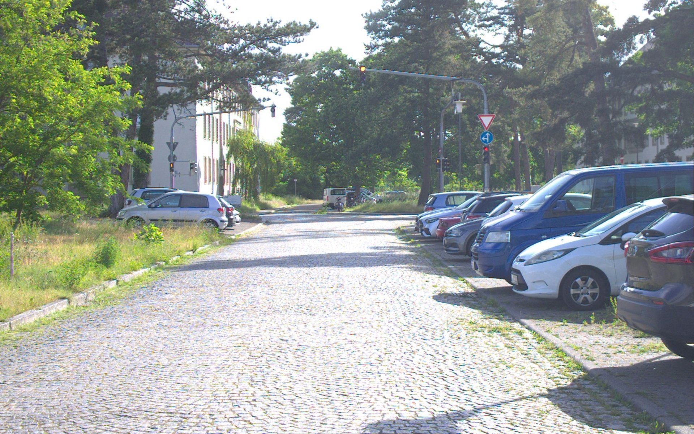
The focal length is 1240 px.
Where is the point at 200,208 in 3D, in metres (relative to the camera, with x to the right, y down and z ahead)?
(-4.89, -0.13, 41.85)

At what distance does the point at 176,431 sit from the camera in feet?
25.9

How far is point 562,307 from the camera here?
16950 mm

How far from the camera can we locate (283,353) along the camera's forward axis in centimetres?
1145

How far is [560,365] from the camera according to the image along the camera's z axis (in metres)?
11.6

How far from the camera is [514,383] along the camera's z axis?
10018mm

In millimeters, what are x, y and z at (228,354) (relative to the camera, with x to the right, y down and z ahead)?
(-1062, 1290, 11329)

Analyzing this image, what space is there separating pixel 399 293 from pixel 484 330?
470 centimetres

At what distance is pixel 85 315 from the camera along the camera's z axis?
1617 centimetres

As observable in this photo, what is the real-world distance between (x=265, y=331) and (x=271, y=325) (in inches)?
17.4

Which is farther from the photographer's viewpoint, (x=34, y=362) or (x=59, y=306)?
(x=59, y=306)

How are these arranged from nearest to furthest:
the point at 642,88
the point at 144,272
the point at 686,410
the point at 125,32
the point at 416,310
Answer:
the point at 686,410 → the point at 416,310 → the point at 144,272 → the point at 642,88 → the point at 125,32

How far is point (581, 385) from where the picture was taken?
10405 mm

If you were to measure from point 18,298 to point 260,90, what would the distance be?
48662 mm

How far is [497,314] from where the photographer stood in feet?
52.6

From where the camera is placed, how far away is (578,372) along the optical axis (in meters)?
11.1

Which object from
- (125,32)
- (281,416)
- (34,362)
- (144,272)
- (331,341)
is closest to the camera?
(281,416)

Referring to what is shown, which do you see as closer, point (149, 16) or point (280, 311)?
point (280, 311)

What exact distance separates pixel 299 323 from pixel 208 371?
3980mm

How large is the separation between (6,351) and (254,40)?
51.1 m

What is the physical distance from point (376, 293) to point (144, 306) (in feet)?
12.3

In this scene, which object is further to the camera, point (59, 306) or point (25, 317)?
point (59, 306)

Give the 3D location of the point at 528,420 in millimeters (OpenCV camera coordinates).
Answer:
(1232, 1381, 8276)
